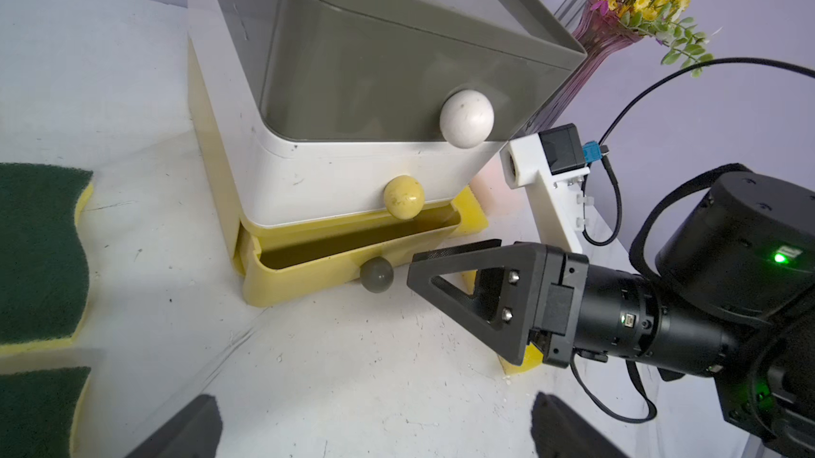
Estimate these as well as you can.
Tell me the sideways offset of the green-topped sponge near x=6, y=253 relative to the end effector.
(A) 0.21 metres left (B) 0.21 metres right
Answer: A
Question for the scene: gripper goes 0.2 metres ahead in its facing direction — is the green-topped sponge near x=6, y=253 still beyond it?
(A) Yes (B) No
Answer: B
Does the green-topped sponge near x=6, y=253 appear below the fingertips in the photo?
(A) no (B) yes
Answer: A
